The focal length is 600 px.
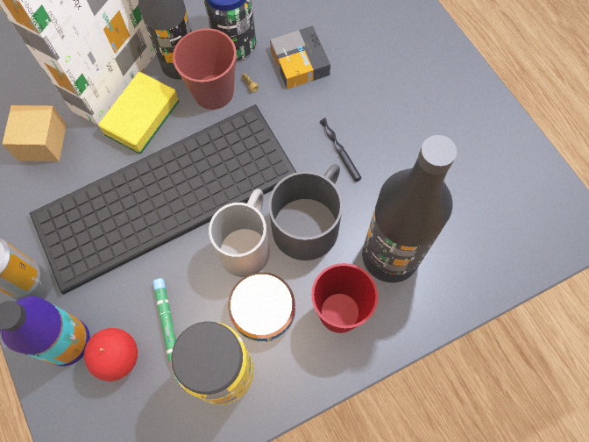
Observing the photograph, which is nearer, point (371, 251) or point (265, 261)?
point (371, 251)

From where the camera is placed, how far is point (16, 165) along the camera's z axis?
2.818ft

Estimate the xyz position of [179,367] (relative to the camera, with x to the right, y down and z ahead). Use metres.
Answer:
(-0.122, 0.155, 0.624)

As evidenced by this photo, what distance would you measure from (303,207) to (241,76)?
230 mm

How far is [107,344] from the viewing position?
706 mm

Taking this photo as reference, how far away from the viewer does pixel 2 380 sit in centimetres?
140.8

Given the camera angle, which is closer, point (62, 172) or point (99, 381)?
point (99, 381)

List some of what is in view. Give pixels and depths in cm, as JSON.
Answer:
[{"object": "box", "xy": [34, 133], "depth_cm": 81.6}, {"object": "marker", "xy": [165, 316], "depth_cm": 76.3}, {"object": "can", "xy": [261, 307], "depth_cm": 74.5}]

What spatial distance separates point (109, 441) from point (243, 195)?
1.177ft

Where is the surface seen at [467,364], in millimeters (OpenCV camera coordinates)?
(402, 334, 1413)

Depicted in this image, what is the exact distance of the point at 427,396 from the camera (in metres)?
1.39

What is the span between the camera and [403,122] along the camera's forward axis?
0.88 metres

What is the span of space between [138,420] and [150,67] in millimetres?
521

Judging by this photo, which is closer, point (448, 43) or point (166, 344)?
point (166, 344)

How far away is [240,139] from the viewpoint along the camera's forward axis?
2.797 feet

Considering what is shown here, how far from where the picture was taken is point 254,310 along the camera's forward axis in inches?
29.28

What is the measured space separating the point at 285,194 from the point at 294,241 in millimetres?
84

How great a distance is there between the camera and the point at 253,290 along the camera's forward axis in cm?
75.2
